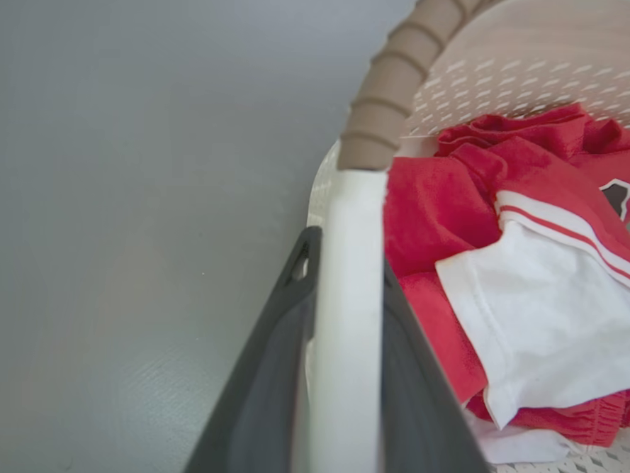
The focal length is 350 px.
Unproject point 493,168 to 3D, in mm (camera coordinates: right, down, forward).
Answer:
(88, -33, 166)

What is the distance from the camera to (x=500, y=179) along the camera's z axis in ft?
0.534

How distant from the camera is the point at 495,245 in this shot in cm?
15.4

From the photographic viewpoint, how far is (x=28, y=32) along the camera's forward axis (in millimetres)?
222

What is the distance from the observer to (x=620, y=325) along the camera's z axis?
0.170m

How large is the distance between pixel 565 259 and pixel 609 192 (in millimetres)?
67

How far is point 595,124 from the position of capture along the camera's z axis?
0.185 metres

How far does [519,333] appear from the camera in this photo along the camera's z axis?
0.165m

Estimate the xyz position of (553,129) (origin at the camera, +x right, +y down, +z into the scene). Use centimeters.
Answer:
(12.4, -5.6, 17.2)

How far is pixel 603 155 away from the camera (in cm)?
18.2

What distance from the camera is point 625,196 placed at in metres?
0.191

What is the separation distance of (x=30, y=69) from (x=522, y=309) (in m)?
0.330

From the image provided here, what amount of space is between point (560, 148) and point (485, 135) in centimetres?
3.8

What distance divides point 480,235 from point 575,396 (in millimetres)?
111

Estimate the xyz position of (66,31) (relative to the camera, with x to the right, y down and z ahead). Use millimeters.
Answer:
(-167, -137, 222)

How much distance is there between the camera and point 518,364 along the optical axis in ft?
0.552

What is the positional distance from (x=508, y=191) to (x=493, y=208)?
10 mm

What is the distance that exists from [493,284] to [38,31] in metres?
0.320
